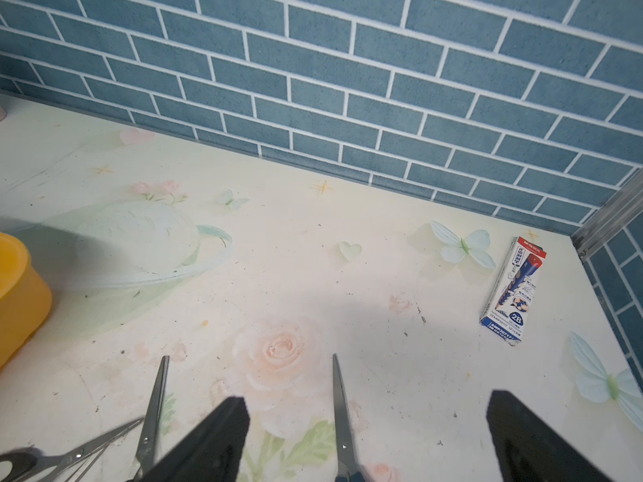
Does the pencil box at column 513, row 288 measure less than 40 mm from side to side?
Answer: No.
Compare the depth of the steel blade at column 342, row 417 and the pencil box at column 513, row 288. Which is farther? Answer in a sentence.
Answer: The pencil box is farther.
